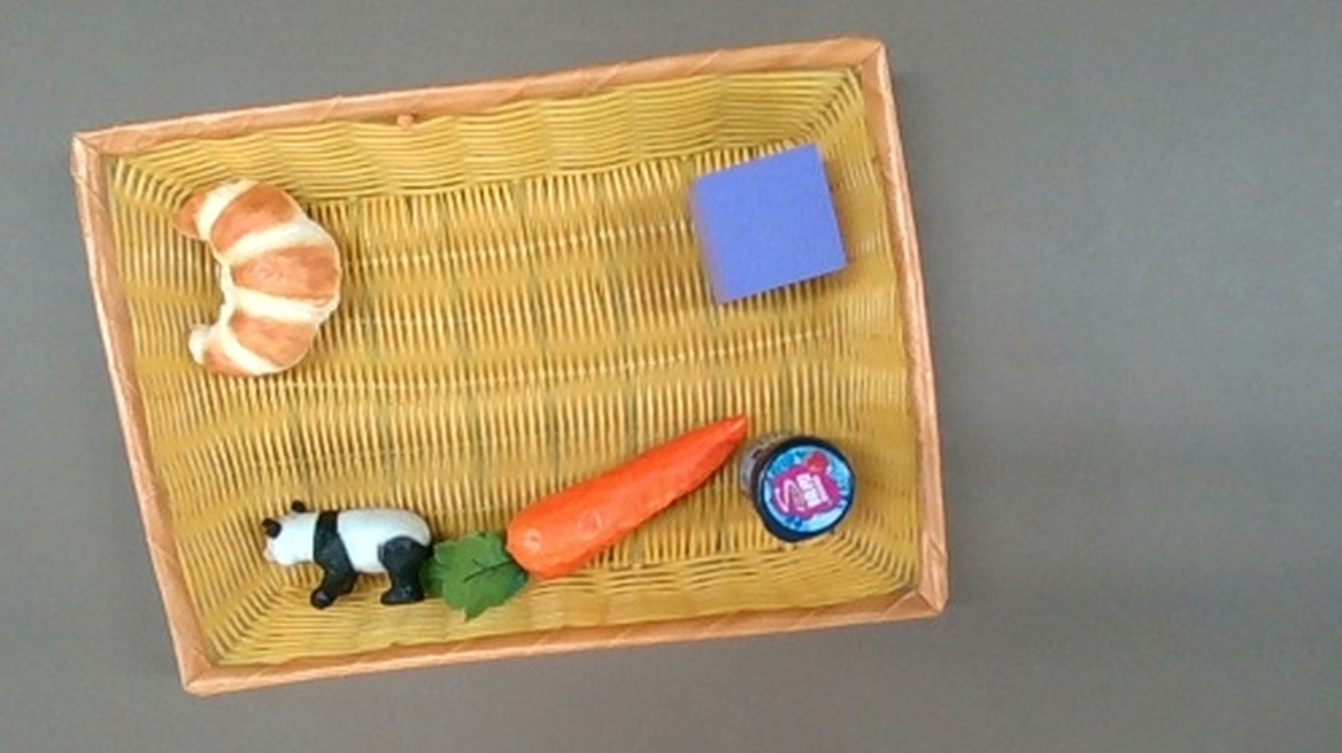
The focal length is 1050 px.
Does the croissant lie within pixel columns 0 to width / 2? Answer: yes
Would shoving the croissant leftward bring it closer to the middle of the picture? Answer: no
